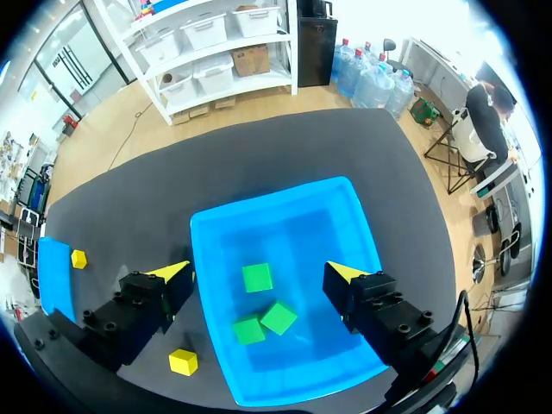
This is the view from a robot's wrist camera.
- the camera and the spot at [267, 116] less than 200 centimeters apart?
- Yes
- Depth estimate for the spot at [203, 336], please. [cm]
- Maybe 18.9 centimeters.
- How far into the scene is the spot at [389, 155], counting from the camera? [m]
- 0.257 meters.
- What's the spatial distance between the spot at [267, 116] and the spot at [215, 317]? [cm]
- Best guess: 135.5 centimeters.
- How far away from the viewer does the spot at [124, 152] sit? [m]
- The depth is 1.339 meters.
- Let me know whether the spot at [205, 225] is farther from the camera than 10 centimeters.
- Yes
